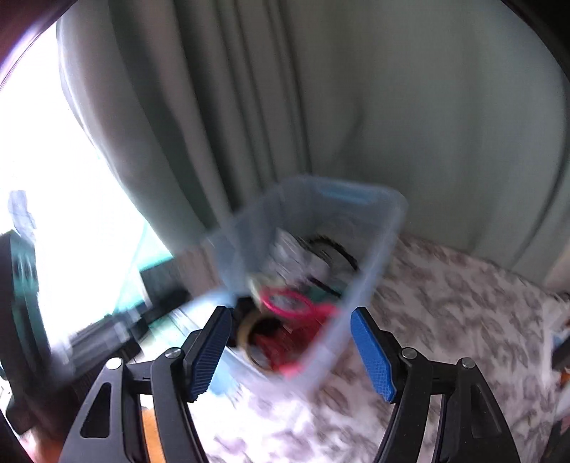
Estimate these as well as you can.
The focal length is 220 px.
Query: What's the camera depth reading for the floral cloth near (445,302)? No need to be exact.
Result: 268 millimeters
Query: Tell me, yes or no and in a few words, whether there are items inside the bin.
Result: Yes, several items.
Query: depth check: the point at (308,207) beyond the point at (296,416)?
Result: yes
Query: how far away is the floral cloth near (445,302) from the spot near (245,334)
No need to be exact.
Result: 301 millimeters
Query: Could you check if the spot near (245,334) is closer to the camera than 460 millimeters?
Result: yes
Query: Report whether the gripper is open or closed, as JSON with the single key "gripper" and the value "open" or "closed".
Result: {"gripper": "open"}
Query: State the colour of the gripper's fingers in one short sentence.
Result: The gripper's fingers are black.
